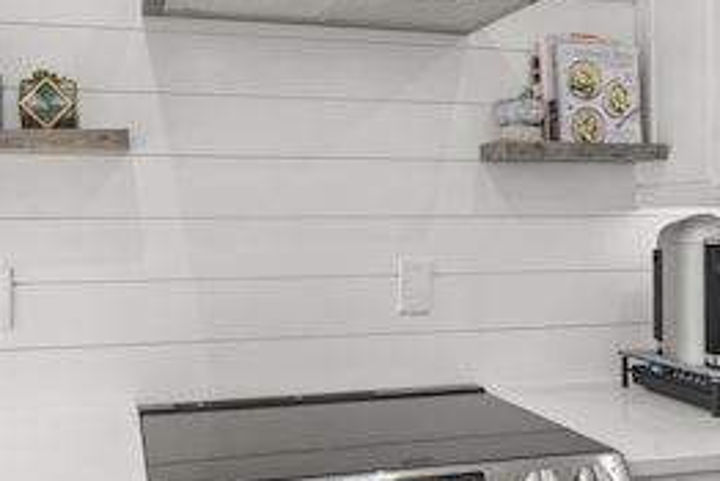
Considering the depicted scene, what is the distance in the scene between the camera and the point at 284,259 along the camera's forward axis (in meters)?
2.30

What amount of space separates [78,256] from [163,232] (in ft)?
0.63

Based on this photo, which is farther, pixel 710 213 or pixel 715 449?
pixel 710 213

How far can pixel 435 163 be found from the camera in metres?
2.39

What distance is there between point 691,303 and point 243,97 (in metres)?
1.13

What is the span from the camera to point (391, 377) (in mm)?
2380

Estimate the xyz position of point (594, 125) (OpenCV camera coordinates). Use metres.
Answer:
(0.57, -0.28, 2.38)

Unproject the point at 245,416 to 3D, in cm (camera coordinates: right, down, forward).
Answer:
(-24, 37, 211)

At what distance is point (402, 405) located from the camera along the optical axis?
222cm

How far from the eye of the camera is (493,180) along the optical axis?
8.00 feet

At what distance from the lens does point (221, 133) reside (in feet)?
7.35

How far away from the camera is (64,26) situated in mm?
2131

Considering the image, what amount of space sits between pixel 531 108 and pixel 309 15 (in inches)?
22.8

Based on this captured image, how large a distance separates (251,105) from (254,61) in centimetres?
10

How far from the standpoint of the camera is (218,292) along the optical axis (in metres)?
2.26

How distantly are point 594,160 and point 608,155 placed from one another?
4 centimetres

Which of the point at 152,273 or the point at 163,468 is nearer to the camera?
the point at 163,468

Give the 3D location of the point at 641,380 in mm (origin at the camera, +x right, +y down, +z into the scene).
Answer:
(686, 338, 2418)

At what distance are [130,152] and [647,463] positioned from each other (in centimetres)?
125

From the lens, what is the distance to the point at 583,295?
2516 mm

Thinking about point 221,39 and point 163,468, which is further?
point 221,39
